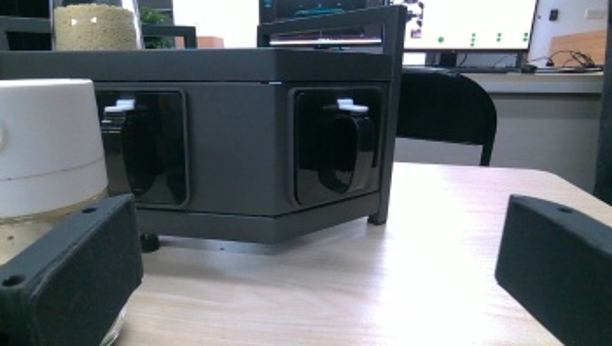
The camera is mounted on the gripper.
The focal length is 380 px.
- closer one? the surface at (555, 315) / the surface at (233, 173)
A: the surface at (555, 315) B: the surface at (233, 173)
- A
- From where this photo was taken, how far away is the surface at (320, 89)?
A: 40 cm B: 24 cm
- B
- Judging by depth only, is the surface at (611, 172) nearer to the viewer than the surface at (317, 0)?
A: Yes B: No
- A
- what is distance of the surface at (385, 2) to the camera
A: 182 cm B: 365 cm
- A
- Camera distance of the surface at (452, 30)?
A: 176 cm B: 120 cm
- A
